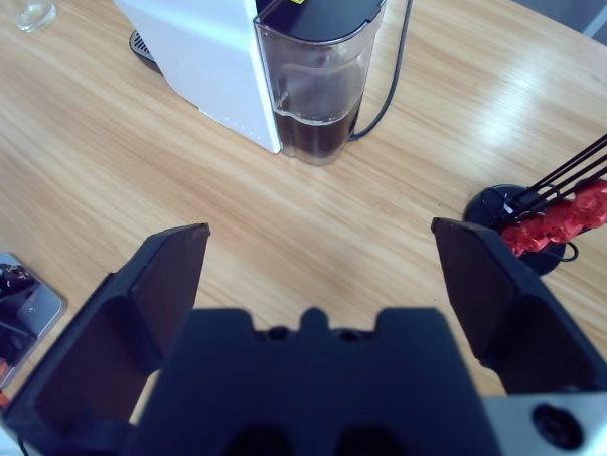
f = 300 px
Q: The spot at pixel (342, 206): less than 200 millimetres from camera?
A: nope
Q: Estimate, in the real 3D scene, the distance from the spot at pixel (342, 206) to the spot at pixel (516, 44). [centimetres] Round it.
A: Roughly 36 centimetres in a straight line.
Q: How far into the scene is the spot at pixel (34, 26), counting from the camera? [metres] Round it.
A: 0.46 metres from the camera.
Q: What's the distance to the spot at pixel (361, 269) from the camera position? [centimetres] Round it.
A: 33 centimetres from the camera.
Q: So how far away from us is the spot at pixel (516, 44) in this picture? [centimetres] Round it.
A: 42 centimetres from the camera.
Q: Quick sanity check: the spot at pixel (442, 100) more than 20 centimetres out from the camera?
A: yep
